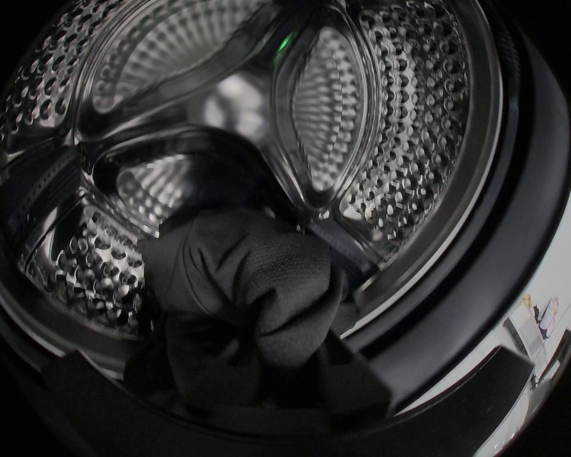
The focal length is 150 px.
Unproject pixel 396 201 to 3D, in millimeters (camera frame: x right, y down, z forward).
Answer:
(174, -41, 207)

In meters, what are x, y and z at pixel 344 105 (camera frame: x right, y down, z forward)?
(0.119, -0.245, 0.248)

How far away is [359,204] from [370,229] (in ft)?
0.175

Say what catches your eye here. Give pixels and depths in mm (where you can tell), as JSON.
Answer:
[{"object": "perforated steel drum", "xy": [410, 137], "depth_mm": 170}, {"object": "black garment", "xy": [256, 280]}]

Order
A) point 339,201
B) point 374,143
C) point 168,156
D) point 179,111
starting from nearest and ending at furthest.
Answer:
point 179,111, point 168,156, point 374,143, point 339,201

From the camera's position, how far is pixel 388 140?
0.676 feet

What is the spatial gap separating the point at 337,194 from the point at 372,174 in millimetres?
83

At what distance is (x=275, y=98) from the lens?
0.513ft

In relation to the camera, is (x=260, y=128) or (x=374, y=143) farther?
(x=374, y=143)

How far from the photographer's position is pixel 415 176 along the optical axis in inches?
6.94

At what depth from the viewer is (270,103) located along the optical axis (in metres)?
0.159

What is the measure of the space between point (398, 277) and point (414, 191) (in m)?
0.146

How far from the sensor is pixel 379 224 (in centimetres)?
23.5

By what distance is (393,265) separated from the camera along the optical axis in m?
0.130

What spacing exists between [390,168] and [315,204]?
0.152 metres

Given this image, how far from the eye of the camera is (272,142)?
0.627 feet

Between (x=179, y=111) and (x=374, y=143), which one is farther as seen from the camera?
(x=374, y=143)

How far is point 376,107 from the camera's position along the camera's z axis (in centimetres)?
20.1
